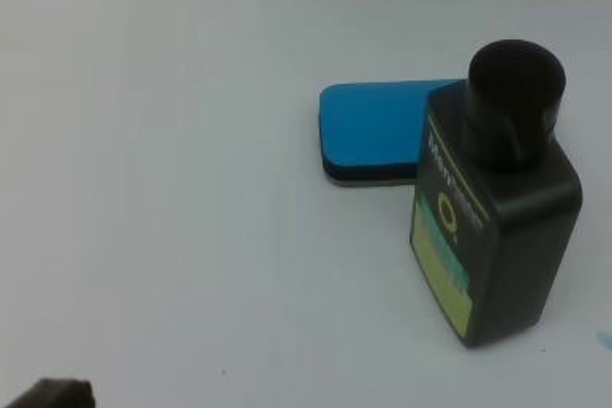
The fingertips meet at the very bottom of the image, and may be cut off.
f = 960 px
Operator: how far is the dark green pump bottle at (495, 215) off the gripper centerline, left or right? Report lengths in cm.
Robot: 3.8 centimeters to the right, more or less.
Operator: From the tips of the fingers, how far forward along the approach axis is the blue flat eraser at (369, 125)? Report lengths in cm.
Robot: 31.6 centimeters.
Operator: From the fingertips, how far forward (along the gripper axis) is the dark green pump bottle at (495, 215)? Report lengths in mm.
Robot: 189 millimeters or so.
